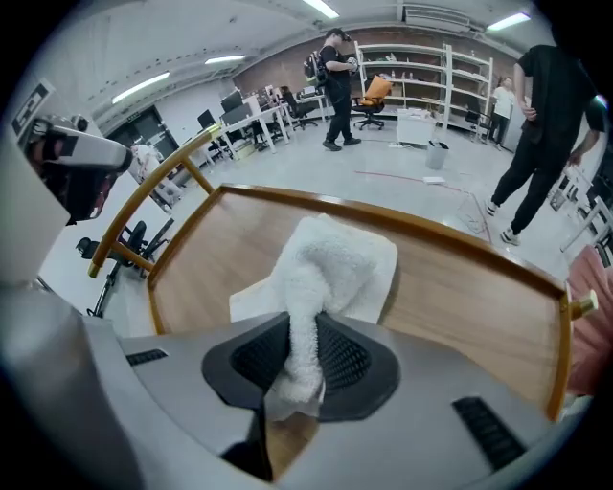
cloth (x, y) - [321, 273]
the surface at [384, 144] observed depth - 5.5 feet
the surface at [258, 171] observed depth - 6.7 feet
